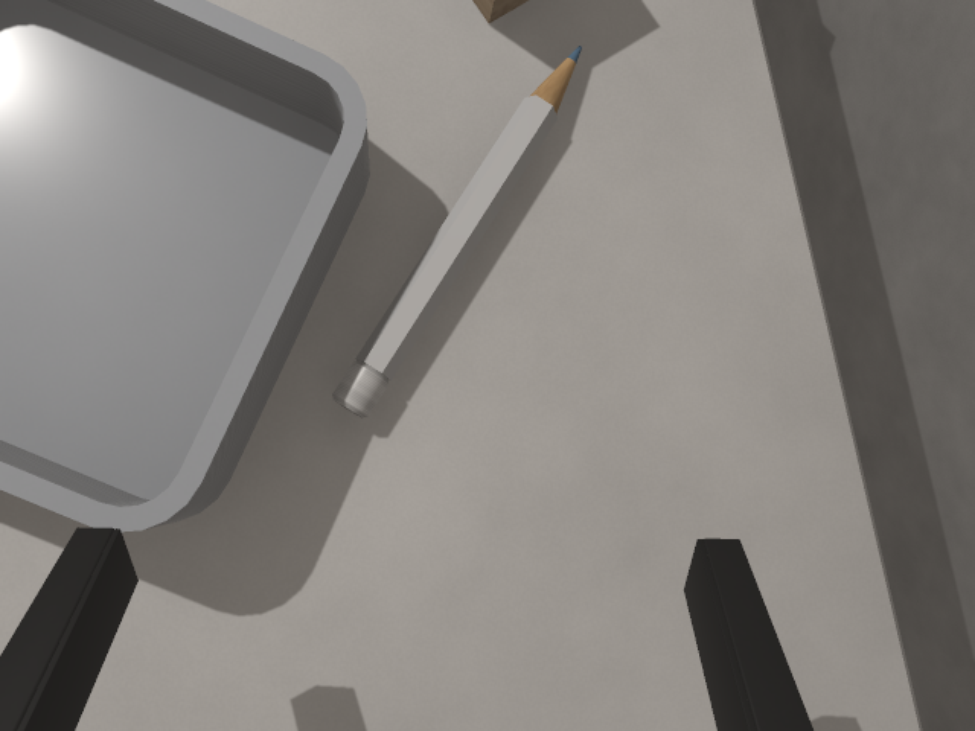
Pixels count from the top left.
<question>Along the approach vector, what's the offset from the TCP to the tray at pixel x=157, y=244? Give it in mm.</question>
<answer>81 millimetres</answer>
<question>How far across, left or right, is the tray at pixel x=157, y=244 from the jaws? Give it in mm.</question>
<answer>66 millimetres left</answer>
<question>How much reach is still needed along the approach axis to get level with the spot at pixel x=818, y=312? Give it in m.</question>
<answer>0.089 metres</answer>
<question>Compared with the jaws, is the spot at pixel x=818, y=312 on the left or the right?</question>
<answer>right</answer>
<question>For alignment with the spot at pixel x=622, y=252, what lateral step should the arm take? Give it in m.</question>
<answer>0.049 metres right</answer>
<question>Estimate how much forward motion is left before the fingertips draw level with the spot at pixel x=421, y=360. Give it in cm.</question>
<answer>7.0 centimetres</answer>
